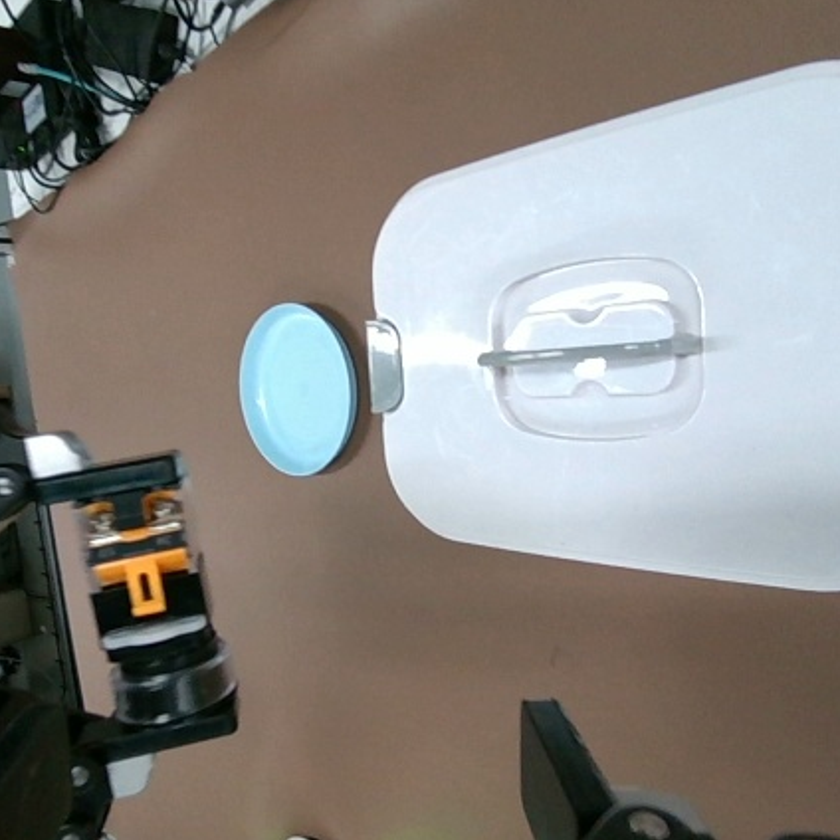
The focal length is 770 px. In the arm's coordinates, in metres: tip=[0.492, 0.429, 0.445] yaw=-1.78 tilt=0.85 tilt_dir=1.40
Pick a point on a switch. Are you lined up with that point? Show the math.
Switch: pixel (147, 587)
Spot straight below the gripper: (785, 497)
Offset right in the picture ≈ -0.030 m
Offset up in the picture ≈ 0.024 m (measured parallel to the ground, though from here the point appears below the landing spot)
Picture right, in the arm's axes = (cos(yaw), sin(yaw)) = (cos(-1.78), sin(-1.78)) = (-0.208, -0.978)
Picture up, in the arm's axes = (-sin(yaw), cos(yaw)) = (0.978, -0.208)
Move = offset right × picture right + offset up × picture up = -0.030 × (-0.208, -0.978) + 0.024 × (0.978, -0.208) = (0.030, 0.024) m
Goal = tip + move = (0.492, 0.429) + (0.030, 0.024) = (0.522, 0.453) m
Distance to move = √(0.030² + 0.024²) = 0.038 m
Lined up (within 0.02 m)? 0.038 ≥ 0.02, so no
